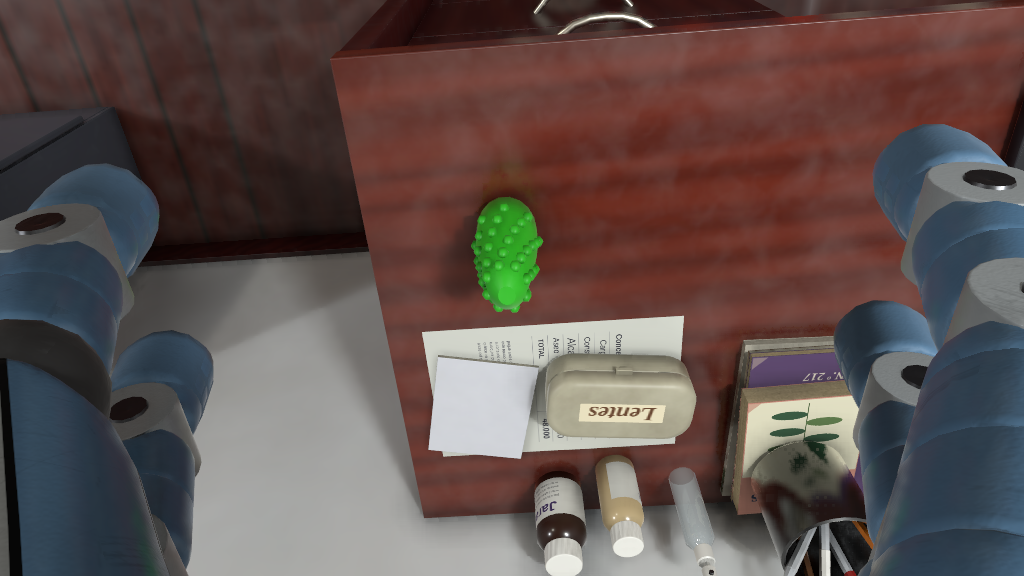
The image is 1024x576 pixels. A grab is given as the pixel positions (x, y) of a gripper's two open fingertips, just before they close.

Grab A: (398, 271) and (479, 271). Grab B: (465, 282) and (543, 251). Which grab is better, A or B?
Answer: B

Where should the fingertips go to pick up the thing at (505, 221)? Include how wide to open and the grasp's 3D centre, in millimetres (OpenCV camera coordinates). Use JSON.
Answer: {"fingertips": [[467, 265], [548, 264]], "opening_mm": 62, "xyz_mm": [-3, -17, 518]}

